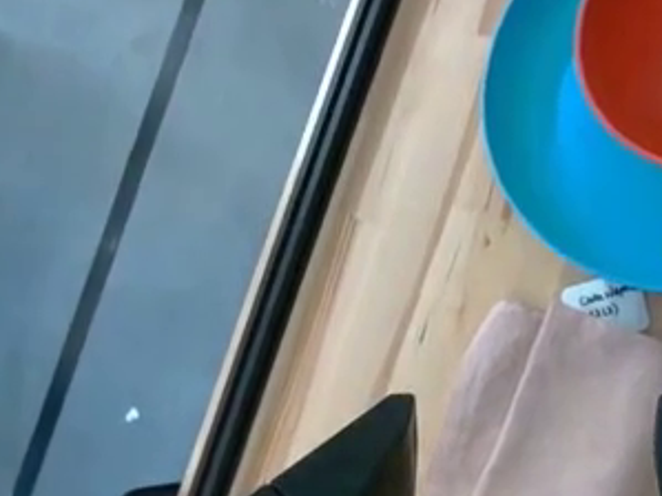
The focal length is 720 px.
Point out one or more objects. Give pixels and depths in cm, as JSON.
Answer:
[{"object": "beige napkin", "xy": [532, 481], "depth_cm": 39.4}, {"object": "small white label", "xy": [605, 302], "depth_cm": 39.6}]

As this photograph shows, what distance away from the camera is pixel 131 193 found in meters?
2.092

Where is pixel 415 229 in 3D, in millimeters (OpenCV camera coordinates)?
(58, -13, 490)

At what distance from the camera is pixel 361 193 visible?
0.523m

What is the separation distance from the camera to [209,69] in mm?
2002

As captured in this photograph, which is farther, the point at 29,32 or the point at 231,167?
the point at 29,32

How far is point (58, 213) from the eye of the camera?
2263 mm

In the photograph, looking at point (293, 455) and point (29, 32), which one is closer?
point (293, 455)

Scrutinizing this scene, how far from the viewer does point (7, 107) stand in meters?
2.511

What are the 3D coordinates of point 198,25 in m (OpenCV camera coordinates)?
(-0.334, -0.584, 2.058)

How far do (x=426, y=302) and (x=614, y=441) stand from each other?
15.7 centimetres

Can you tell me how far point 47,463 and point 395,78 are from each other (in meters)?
1.908

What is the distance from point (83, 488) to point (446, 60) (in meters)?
1.830

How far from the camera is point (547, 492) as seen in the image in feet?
1.268

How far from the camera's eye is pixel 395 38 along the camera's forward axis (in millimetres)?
533

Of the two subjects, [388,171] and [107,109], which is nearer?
[388,171]

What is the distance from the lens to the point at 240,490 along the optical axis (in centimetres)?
53.7

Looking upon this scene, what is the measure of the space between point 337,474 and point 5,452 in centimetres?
238.7
